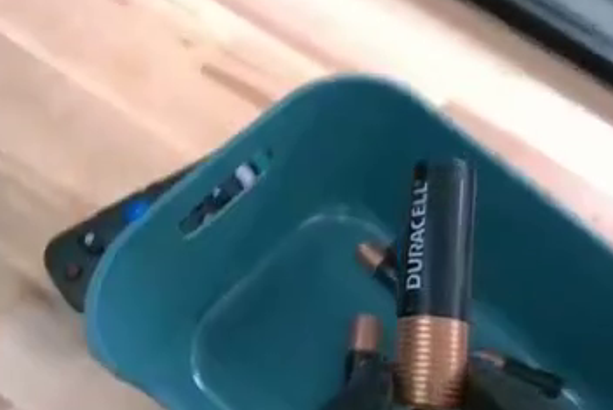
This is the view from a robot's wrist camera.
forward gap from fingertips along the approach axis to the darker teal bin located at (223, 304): 13.8 cm
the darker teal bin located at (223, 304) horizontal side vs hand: left
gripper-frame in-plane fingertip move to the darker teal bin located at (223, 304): 8.1 cm left, 4.0 cm down
